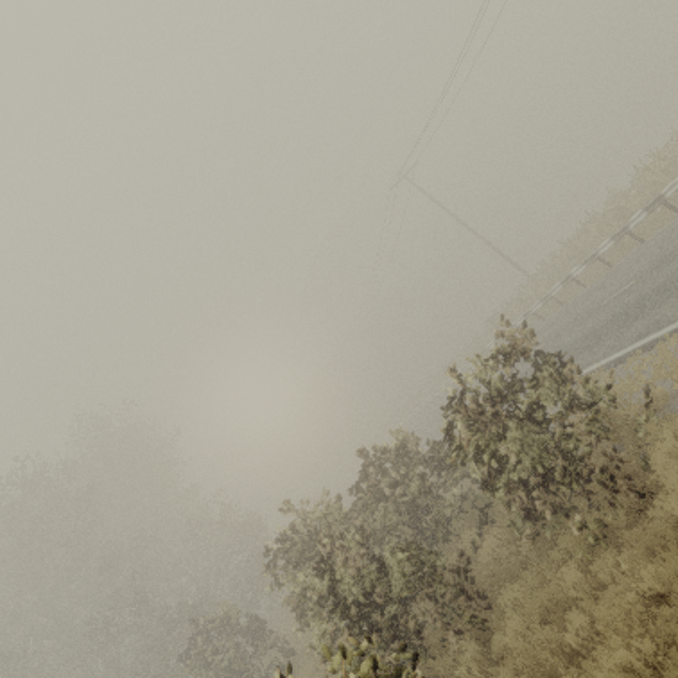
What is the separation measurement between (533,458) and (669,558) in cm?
211

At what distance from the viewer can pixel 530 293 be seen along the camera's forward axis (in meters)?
32.7

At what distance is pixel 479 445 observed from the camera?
31.5ft

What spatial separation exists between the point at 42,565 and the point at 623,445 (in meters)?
26.8

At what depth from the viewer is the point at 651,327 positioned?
43.7 ft

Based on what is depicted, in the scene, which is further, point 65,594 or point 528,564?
point 65,594

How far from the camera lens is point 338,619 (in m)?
9.88

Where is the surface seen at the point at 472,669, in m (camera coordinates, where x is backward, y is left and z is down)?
(-8.39, -1.71, 4.46)

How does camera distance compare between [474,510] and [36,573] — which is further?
[36,573]

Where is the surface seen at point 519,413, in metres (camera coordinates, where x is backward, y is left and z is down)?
(-9.16, -2.61, 1.08)

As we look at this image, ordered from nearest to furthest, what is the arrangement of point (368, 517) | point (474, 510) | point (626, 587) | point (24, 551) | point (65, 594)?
point (626, 587)
point (368, 517)
point (474, 510)
point (24, 551)
point (65, 594)

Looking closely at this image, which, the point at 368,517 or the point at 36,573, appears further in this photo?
the point at 36,573

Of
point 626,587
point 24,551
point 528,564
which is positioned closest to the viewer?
point 626,587

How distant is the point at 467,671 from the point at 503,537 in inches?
102

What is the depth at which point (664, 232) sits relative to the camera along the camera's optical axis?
19.2m

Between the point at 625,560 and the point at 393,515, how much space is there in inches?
244

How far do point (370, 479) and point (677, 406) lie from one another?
6.76m

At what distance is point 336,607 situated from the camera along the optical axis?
963 cm

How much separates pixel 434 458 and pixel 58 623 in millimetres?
26256
